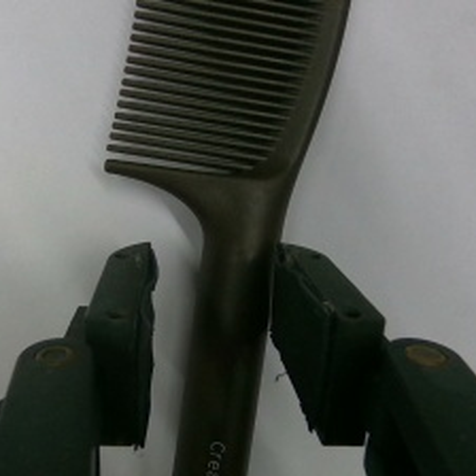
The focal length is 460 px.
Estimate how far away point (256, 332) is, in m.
0.095
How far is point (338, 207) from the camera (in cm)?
12.5
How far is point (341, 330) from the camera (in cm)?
6.9
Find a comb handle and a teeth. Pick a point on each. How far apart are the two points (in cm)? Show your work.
Comb handle: pixel (236, 319), depth ≈ 9.4 cm
Teeth: pixel (215, 96), depth ≈ 9.4 cm
Difference in the image plane ≈ 4.6 cm
Depth difference = 9.4 - 9.4 = 0.0 cm
Total distance = √(difference in the image plane² + depth difference²) = √(4.6² + 0.0²) = 4.6 cm
